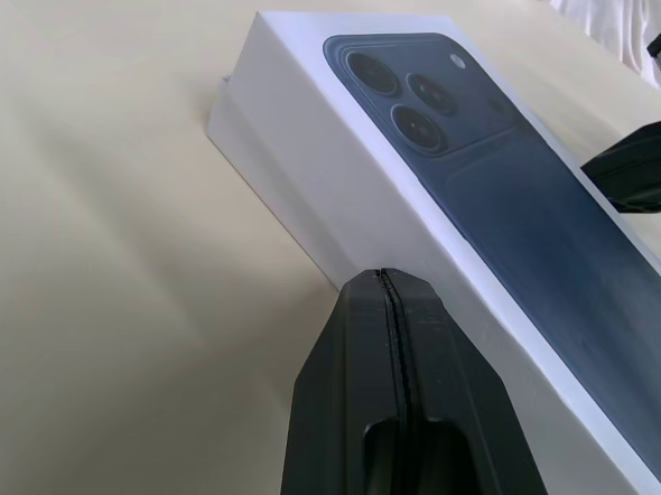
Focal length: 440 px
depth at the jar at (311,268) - Jar not visible.
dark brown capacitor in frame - No.
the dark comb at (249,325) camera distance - Not visible.
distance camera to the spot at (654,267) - 14.0 centimetres.
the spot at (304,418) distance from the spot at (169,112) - 10.4 centimetres.
